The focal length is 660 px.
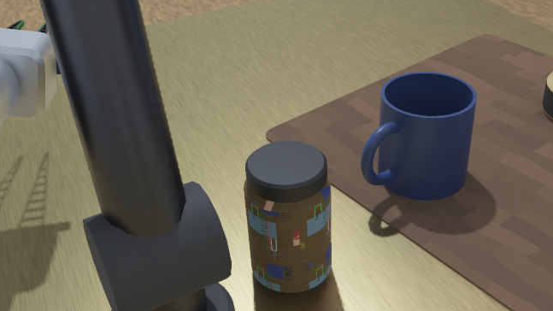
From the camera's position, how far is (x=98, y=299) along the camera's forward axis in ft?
1.628

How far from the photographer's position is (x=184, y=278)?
381 millimetres

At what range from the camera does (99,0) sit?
0.324m

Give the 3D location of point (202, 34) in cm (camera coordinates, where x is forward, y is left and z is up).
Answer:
(87.9, 9.9, 16.1)

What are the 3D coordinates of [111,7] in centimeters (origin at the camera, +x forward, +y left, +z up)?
(32.8, 8.2, 7.4)

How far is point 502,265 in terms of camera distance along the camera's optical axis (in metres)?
0.501

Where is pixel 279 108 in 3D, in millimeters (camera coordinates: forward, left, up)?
(710, -4, 50)

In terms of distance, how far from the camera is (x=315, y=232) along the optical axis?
1.507 ft

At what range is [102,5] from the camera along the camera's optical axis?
0.325 m

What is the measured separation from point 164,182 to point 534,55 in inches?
22.11

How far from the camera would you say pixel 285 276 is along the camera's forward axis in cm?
47.5

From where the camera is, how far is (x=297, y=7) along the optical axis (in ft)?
3.079

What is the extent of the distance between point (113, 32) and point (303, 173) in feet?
0.547

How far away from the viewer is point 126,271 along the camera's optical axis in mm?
364
